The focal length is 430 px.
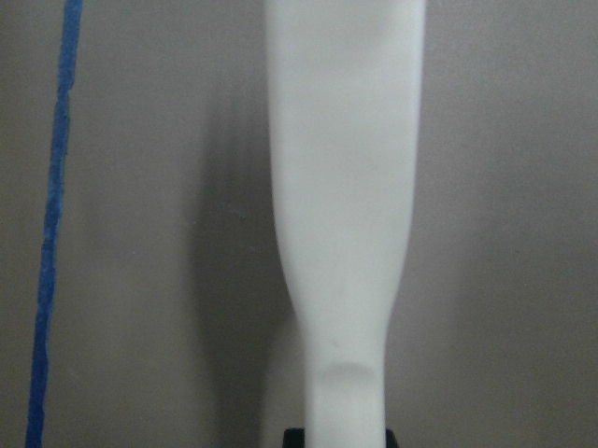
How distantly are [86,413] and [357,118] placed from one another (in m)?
0.24

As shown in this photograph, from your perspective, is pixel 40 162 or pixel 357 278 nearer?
pixel 357 278

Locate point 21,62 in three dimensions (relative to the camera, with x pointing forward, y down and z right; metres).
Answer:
(0.247, -0.092, -0.160)

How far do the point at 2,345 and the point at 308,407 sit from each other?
21.9cm

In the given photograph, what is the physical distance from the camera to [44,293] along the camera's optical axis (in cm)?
25.0

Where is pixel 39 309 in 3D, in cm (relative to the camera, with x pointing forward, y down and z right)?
(25.1, 5.1, -15.1)

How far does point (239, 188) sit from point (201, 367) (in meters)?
0.11

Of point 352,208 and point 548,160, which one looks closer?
point 352,208

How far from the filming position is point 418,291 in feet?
0.83

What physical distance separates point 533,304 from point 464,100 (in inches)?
5.01

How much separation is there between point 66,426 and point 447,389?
8.85 inches

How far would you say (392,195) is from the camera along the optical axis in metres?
0.12

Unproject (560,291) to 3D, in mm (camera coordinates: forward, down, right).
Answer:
(255, 41, 154)

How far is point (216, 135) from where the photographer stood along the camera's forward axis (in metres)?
0.25

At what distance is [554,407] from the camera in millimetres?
257

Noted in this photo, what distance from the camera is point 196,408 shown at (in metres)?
0.25

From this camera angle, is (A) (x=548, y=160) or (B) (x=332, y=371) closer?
(B) (x=332, y=371)

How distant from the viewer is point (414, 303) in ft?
0.83

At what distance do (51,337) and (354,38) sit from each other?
0.789 ft

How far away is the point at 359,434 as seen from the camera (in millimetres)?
119

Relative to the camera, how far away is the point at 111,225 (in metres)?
0.25
